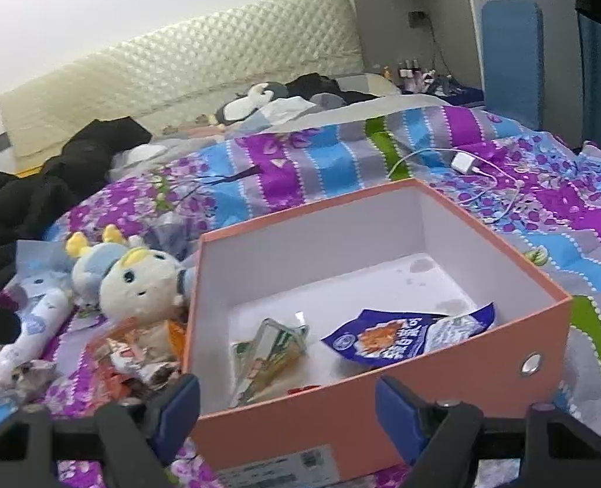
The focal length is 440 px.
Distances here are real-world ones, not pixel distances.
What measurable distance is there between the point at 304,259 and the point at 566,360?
37.3cm

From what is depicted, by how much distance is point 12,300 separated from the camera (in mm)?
754

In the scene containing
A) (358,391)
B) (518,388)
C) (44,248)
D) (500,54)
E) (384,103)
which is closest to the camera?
(358,391)

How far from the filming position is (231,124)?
1.624 metres

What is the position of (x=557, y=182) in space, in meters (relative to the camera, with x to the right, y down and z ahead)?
(0.475, -0.122, 0.702)

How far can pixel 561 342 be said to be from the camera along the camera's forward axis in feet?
0.976

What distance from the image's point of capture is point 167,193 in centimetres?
83.1

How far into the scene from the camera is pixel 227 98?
2.016 meters

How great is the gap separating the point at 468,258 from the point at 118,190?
69.9cm

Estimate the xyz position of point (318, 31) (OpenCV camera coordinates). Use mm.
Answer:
(92, -1054, 1976)

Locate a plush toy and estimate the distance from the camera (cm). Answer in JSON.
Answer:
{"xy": [128, 280], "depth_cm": 56.5}

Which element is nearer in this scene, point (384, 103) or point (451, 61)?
point (384, 103)

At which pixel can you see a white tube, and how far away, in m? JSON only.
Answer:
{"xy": [31, 336], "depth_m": 0.580}

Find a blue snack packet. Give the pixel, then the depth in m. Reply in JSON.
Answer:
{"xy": [404, 336], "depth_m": 0.453}

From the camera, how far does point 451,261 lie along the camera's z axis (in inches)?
21.17

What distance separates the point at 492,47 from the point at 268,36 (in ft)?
3.429

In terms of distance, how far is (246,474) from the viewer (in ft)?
0.978

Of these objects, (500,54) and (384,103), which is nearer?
(384,103)

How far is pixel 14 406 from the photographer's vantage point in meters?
0.501

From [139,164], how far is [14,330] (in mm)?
1009

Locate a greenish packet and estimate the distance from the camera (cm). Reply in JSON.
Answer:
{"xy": [270, 357], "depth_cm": 42.2}
